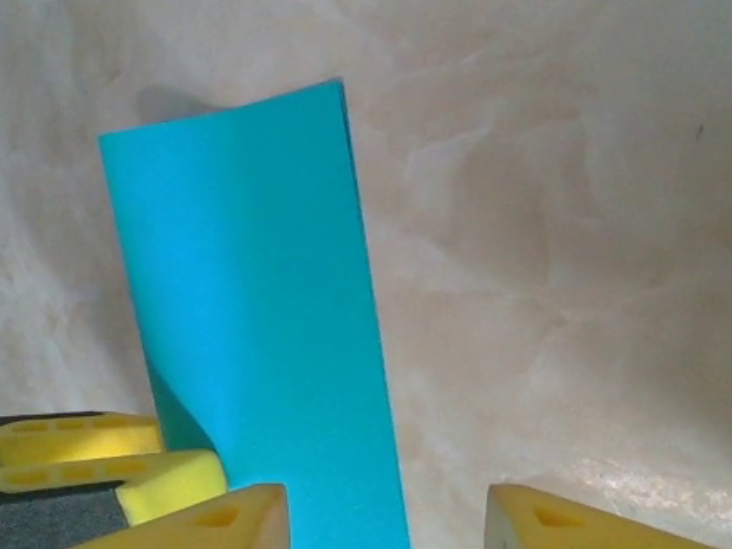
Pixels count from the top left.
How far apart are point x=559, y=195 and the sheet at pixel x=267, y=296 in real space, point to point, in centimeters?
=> 8.5 cm.
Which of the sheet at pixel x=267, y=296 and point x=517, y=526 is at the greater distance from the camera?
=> The sheet at pixel x=267, y=296.
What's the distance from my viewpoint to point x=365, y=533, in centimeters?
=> 16.5 cm.
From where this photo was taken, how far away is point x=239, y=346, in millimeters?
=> 180 mm.
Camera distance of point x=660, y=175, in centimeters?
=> 9.4 cm.
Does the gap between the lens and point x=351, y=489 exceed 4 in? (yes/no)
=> Yes.
